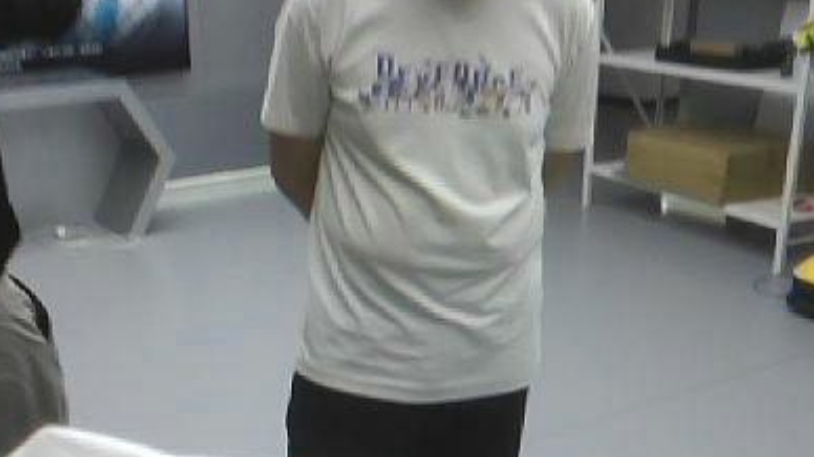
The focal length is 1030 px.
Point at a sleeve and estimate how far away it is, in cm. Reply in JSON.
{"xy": [294, 110], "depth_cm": 142.9}
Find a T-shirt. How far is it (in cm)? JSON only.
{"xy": [439, 78], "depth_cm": 132.5}
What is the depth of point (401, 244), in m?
1.398
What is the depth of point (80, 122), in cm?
499.8
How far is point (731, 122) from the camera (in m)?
4.726
